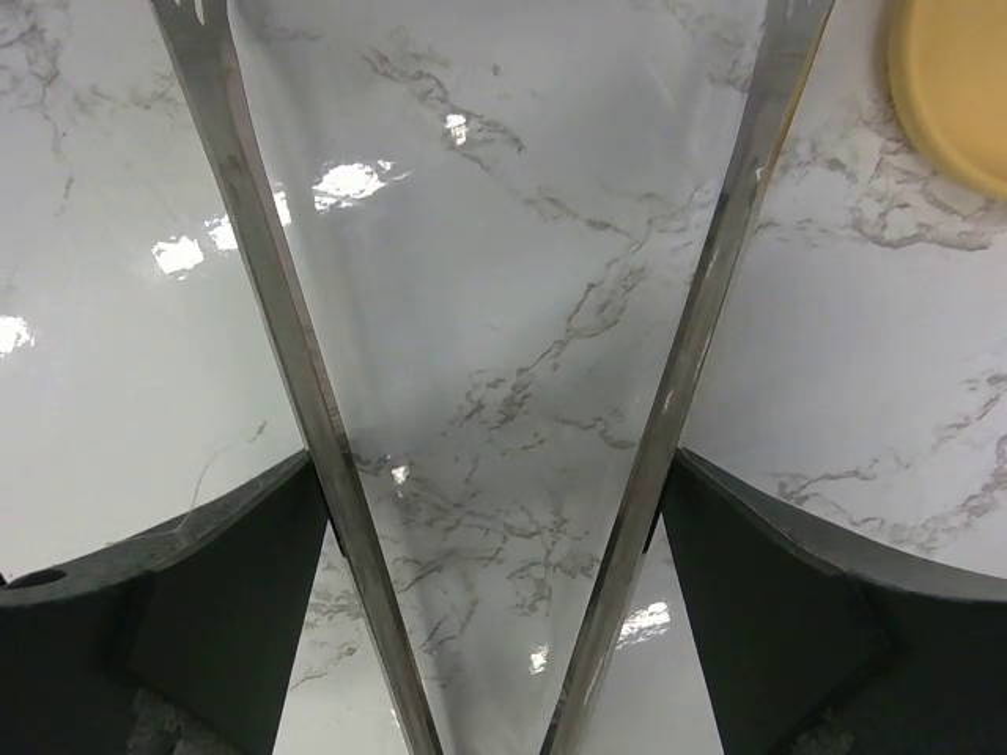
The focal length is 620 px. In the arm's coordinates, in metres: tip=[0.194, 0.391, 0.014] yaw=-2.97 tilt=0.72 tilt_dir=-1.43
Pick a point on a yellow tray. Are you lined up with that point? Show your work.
Yellow tray: at (946, 43)
Spot straight below the gripper: (492, 459)
Error right in the picture ≈ 0.102 m
Error up in the picture ≈ 0.095 m
Picture right, in the arm's axes = (cos(yaw), sin(yaw)) = (cos(-2.97), sin(-2.97)) = (-0.985, -0.171)
Picture up, in the arm's axes = (-sin(yaw), cos(yaw)) = (0.171, -0.985)
Move = error right × picture right + error up × picture up = 0.102 × (-0.985, -0.171) + 0.095 × (0.171, -0.985) = (-0.084, -0.111) m
Goal = tip + move = (0.194, 0.391) + (-0.084, -0.111) = (0.110, 0.280) m
Distance to move = √((-0.084)² + (-0.111)²) = 0.139 m
Lined up (within 0.02 m)? 0.139 ≥ 0.02, so no
